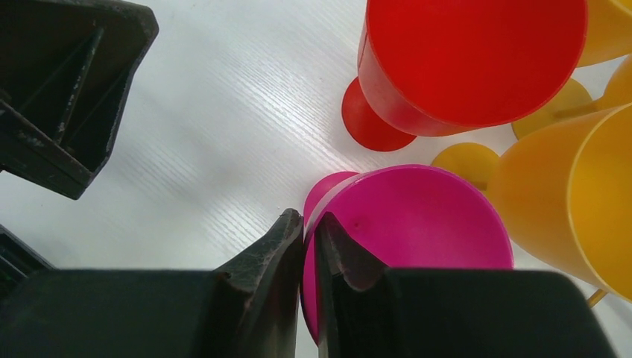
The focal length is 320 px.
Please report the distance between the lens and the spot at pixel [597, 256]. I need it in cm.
Roughly 15.9 centimeters.

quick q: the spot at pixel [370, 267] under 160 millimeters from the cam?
Yes.

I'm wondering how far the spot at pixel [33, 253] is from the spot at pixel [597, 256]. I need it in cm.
Roughly 41.4 centimeters.

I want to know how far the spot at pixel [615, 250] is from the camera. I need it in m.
Roughly 0.157 meters.

